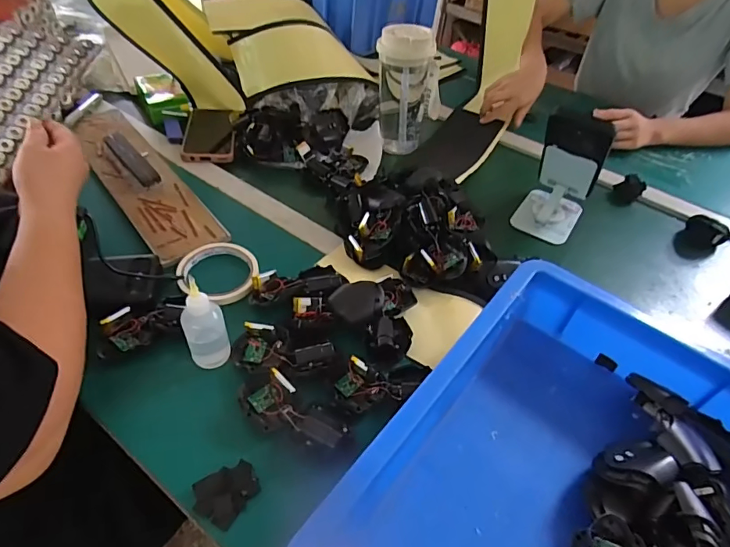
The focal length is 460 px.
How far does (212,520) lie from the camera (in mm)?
369

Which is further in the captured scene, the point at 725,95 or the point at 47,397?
the point at 725,95

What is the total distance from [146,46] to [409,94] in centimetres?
45.8

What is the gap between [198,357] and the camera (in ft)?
1.50

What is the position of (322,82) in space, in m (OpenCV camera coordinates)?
(-0.074, -0.334, 0.810)

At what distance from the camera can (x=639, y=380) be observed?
439 millimetres

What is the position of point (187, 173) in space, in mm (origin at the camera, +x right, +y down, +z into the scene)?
(-263, -149, 689)

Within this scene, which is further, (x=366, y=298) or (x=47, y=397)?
(x=366, y=298)

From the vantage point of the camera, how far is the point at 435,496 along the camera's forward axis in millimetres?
384

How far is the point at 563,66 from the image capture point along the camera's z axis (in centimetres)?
187.8

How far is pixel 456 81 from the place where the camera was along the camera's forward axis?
41.09 inches

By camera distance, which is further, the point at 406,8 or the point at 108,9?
the point at 406,8

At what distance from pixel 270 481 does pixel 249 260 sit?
265 mm

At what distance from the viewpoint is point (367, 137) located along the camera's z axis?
31.24 inches

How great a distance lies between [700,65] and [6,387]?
4.017ft

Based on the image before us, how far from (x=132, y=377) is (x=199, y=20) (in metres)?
0.62

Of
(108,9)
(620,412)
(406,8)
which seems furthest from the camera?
(406,8)

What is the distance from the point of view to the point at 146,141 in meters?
0.73

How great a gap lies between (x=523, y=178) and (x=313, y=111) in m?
0.39

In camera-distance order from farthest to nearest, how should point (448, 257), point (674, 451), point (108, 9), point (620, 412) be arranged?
point (108, 9) > point (448, 257) > point (620, 412) > point (674, 451)

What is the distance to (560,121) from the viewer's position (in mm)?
582

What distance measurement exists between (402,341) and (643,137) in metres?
0.68

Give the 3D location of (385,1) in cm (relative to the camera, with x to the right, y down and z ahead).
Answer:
(4.6, -60.6, 103.4)
